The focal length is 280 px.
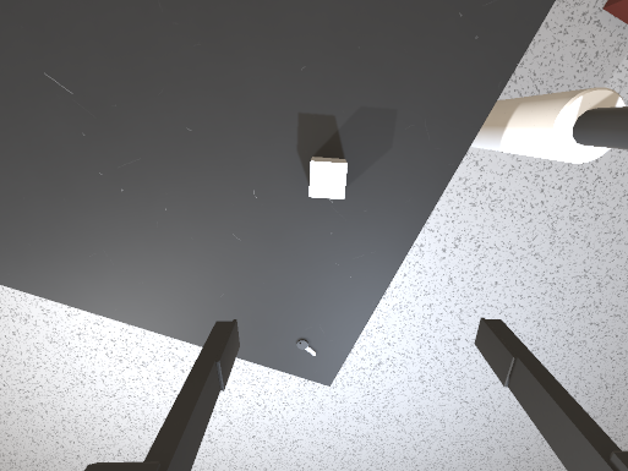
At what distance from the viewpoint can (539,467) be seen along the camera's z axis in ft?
5.41

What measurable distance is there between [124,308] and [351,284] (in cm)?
37.1

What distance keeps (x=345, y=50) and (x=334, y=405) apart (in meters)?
1.62

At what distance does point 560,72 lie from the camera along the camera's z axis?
87.8cm

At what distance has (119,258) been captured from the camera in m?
0.44

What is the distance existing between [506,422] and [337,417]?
36.50 inches

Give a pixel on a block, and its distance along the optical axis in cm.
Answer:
[327,178], 33.8 cm

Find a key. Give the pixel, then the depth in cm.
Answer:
[305,346], 49.0 cm

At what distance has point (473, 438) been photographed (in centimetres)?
156.7

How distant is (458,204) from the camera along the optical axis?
1064 millimetres

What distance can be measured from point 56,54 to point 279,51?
26.2cm

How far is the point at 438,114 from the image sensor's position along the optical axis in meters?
0.34

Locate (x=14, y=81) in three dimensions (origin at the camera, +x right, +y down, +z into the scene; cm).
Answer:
(-36.1, -18.8, 35.4)

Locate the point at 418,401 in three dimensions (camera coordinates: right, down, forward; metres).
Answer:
(0.555, 0.867, 1.471)

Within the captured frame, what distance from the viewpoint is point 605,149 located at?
13.11 inches

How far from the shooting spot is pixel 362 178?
0.38 meters
